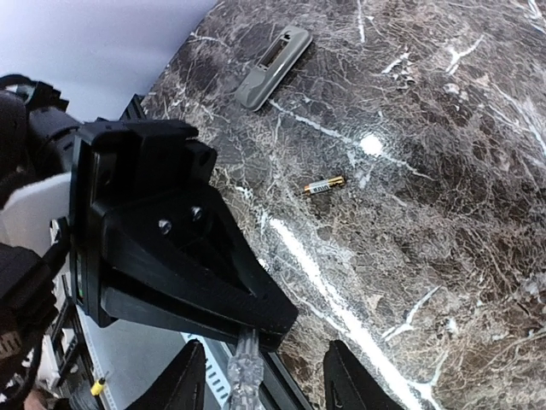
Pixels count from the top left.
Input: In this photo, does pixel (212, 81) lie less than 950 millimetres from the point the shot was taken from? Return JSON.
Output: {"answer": true}
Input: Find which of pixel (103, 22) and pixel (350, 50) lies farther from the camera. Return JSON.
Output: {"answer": "pixel (103, 22)"}
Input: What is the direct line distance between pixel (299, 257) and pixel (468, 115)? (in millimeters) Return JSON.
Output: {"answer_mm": 227}
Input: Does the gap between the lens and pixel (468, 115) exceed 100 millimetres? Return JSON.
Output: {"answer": true}
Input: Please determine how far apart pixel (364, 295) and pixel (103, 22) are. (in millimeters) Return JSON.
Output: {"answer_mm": 629}
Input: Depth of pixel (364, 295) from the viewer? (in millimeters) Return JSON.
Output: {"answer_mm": 259}
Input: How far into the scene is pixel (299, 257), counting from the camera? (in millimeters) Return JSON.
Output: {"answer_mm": 306}
